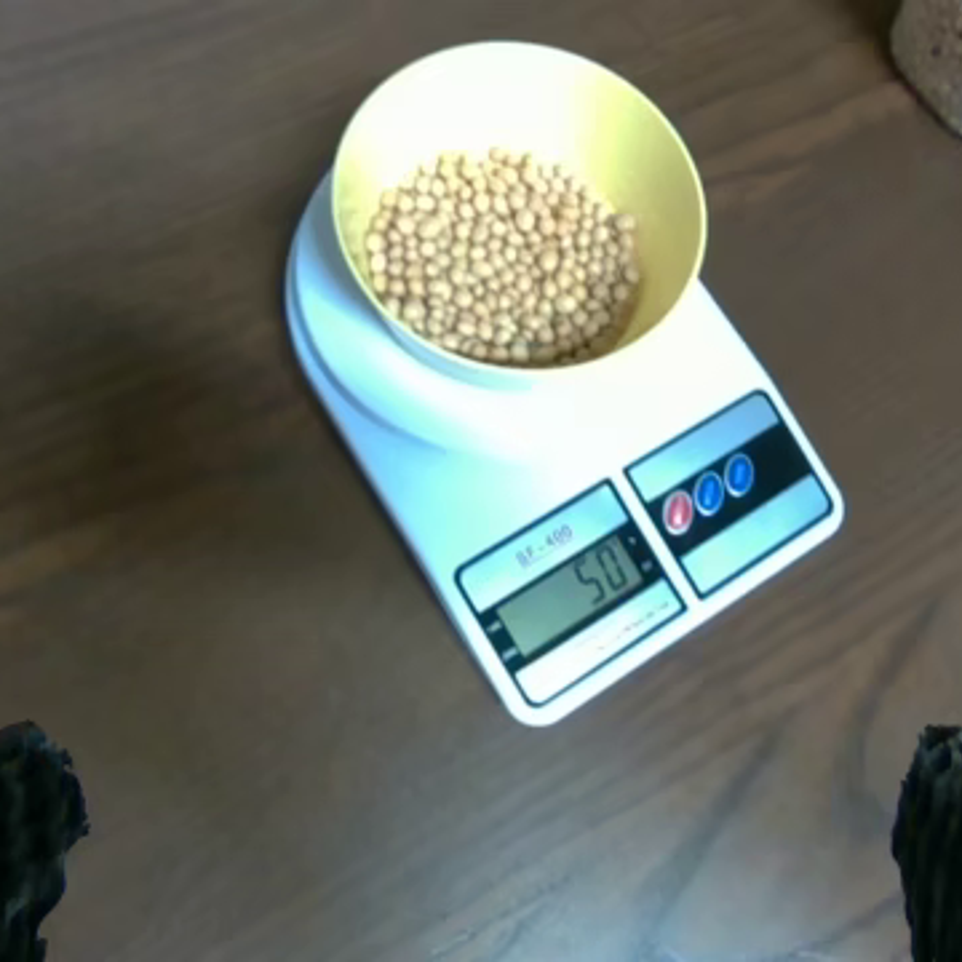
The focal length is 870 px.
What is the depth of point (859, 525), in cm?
34.7
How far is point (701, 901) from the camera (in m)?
0.299
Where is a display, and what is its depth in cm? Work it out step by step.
Location: (581, 589)
Edge pixels: (509, 635), (630, 556)
Span in pixels = √((630 − 509)² + (635 − 556)²) = 145 px
Actual span ≈ 5.2 cm
Depth = focal length × actual span / span in pixels = 870 × 5.2 / 145 = 31.2 cm
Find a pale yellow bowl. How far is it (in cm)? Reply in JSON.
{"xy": [493, 94], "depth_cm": 30.1}
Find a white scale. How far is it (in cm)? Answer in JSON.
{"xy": [610, 495], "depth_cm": 31.4}
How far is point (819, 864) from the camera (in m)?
0.308
